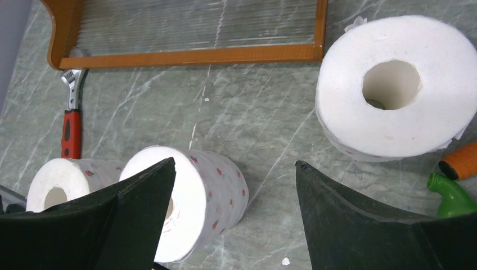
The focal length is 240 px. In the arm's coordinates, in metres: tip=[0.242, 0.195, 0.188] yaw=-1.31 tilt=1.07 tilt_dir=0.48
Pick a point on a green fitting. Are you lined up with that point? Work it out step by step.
Green fitting: at (458, 205)
Spot straight below the gripper: (290, 169)
Offset right in the picture ~ 0.162 m
Offset up in the picture ~ -0.035 m
Picture right, in the arm's axes = (cos(yaw), sin(yaw)) = (cos(-1.31), sin(-1.31)) = (0.258, -0.966)
Picture up, in the arm's axes = (-sin(yaw), cos(yaw)) = (0.966, 0.258)
Move = offset right * picture right + offset up * picture up = 0.162 * (0.258, -0.966) + (-0.035) * (0.966, 0.258) = (0.008, -0.166) m
Goal = tip + move = (0.242, 0.195) + (0.008, -0.166) = (0.250, 0.029) m
Distance to move = sqrt(0.008**2 + (-0.166)**2) = 0.166 m
Lined up (within 0.02 m)? 0.166 >= 0.02, so no
